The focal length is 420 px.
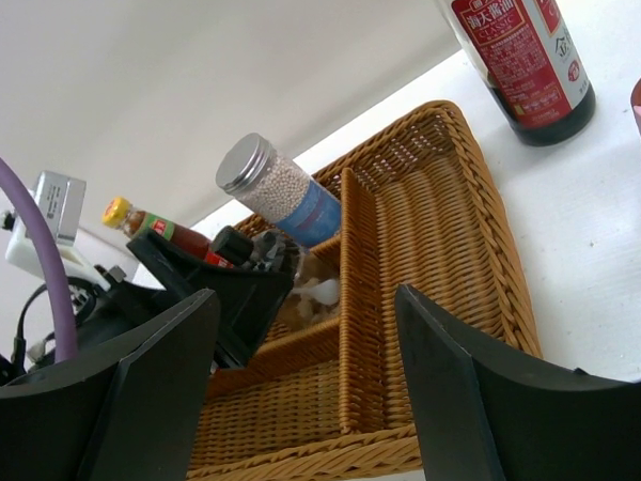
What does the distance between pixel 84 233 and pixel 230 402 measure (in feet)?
2.234

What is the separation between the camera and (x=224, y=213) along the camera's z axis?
29.04 inches

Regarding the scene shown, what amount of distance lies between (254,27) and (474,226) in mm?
395

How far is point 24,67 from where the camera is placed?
61.5cm

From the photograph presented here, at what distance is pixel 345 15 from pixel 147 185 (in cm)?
48.7

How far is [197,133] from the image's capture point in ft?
2.262

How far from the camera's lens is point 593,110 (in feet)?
1.074

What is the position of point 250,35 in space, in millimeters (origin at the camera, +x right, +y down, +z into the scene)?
(-93, -271, 554)

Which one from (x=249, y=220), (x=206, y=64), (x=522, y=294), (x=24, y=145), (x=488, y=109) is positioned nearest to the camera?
(x=522, y=294)

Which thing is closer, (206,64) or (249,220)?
(249,220)

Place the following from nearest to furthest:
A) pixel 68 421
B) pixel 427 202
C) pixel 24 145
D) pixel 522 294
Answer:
pixel 68 421, pixel 522 294, pixel 427 202, pixel 24 145

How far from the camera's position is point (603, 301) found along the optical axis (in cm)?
25.8

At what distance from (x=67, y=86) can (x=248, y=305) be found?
1.843ft

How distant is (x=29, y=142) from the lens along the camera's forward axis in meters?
0.734

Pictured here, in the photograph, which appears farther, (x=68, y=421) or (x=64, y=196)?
(x=64, y=196)

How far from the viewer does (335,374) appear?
1.185ft

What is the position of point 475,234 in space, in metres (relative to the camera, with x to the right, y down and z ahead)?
(0.126, -0.005, 0.339)

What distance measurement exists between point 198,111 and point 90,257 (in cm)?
47.3

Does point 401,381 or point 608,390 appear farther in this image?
point 401,381

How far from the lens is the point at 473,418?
0.075 m

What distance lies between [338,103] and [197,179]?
1.014 feet

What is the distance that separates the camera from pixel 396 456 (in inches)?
9.38

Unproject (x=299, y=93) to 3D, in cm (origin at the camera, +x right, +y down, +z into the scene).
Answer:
(-3.1, -21.6, 61.9)
